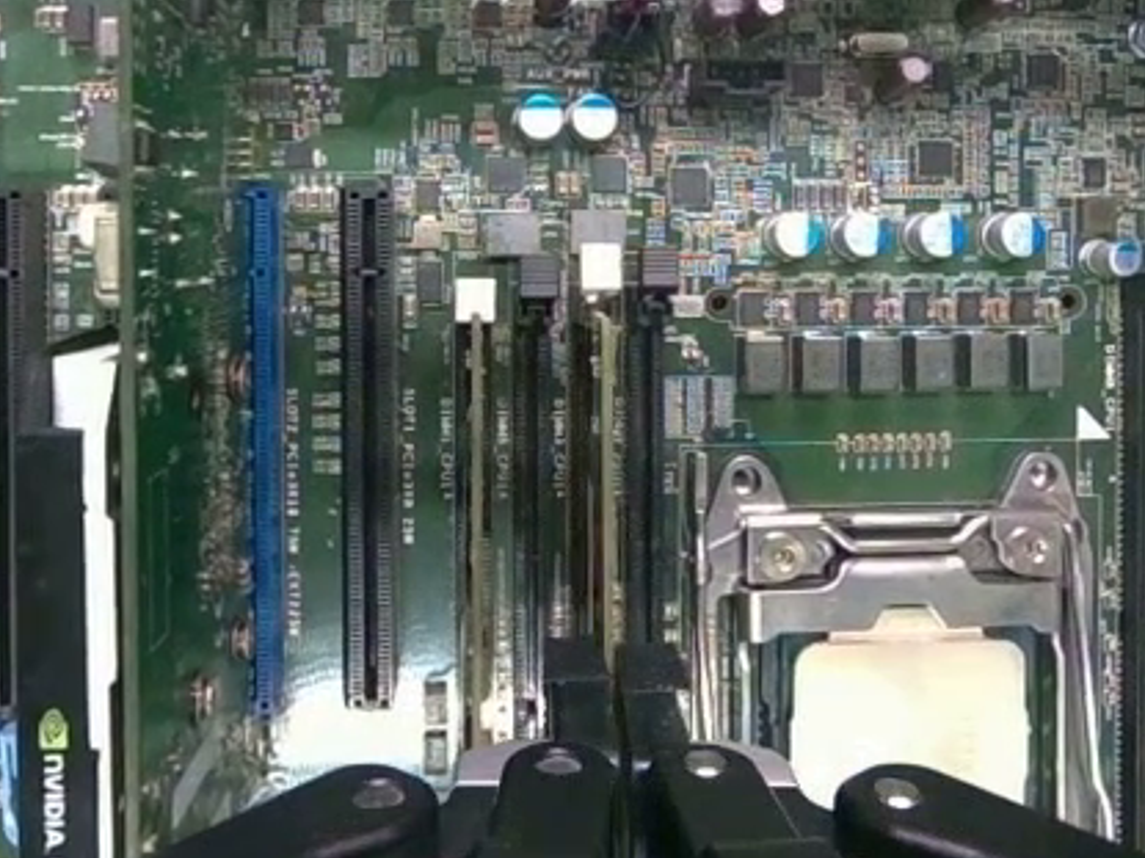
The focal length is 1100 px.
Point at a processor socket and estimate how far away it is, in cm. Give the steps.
Location: (903, 655)
Edge pixels: (696, 647), (1099, 643)
Size in the image = sqrt((1099 - 696)^2 + (647 - 643)^2) = 403 px
True size ≈ 7.4 cm
Distance from the camera = focal length * true size / size in the image = 1100 * 7.4 / 403 = 20.2 cm
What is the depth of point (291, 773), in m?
0.193
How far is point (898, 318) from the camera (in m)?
0.201
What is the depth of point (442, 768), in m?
0.196
